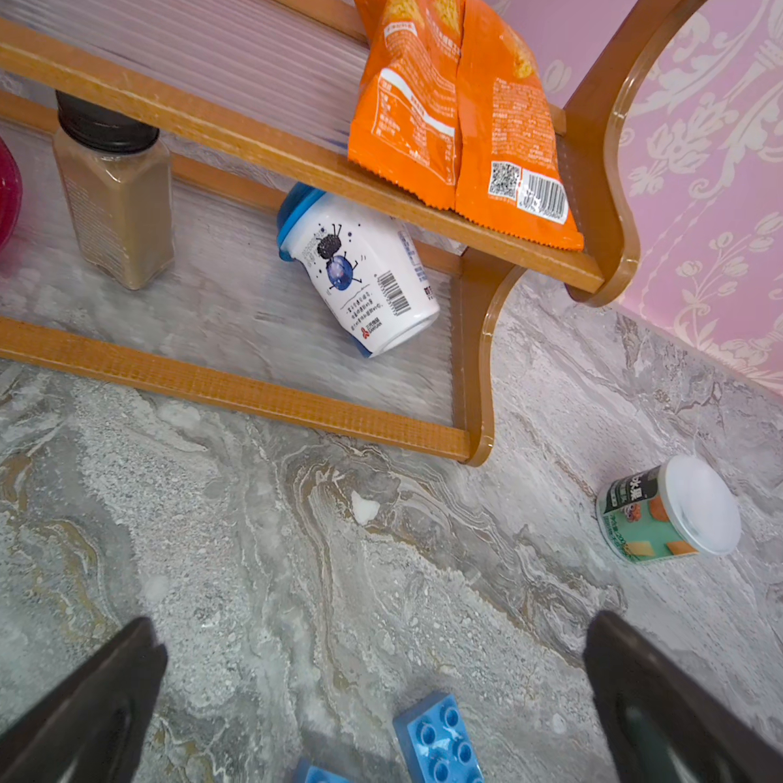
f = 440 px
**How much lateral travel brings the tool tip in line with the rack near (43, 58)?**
Left by 120mm

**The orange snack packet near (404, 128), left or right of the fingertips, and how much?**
Right by 12mm

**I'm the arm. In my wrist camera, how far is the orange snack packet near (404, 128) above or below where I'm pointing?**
Up by 95mm

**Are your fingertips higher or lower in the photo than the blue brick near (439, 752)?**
Higher

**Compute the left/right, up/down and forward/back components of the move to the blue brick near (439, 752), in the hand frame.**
Right by 33mm / down by 176mm / forward by 61mm

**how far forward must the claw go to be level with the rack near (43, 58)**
128mm

